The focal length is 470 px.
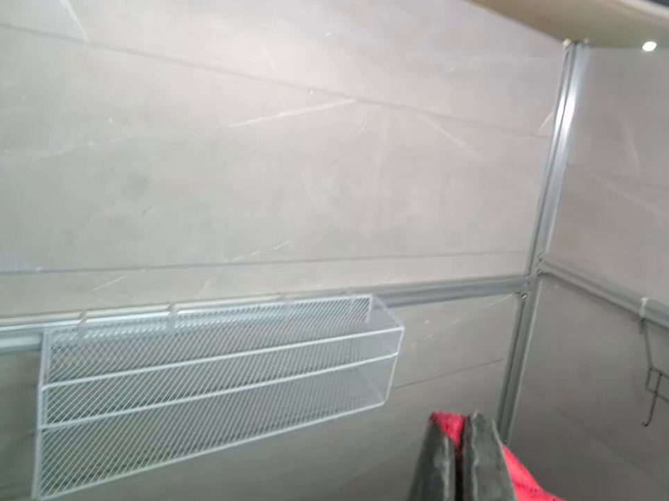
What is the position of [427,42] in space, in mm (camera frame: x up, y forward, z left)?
(330, 748, -155)

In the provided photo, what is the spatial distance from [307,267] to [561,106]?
2.055 ft

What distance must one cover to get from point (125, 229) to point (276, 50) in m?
0.285

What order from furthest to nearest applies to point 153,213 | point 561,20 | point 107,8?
point 561,20 > point 153,213 > point 107,8

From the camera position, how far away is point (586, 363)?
3.042 feet

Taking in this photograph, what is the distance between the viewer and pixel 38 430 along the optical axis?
1.929 ft

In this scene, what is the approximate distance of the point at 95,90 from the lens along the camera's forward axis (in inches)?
23.92

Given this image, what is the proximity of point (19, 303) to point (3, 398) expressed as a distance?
11.1 centimetres

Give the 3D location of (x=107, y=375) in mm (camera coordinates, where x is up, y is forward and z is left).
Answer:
(-115, 589, 221)

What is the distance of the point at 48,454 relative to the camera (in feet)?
2.178

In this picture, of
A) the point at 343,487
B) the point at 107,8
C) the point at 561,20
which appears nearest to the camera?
the point at 107,8

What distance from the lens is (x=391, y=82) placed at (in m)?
0.746

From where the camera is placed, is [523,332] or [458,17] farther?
[523,332]

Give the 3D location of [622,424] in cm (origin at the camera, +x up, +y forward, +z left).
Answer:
(-32.9, 86.3, -56.7)

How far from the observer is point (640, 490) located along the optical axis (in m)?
0.841

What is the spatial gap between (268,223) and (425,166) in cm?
28.4

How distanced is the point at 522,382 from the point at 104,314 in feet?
2.805

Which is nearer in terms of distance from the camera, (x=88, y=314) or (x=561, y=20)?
(x=88, y=314)

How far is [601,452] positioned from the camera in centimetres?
91.0

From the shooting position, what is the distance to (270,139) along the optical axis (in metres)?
0.700

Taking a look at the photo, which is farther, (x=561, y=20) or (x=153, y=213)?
(x=561, y=20)

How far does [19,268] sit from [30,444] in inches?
8.38

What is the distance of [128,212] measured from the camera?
0.665 metres
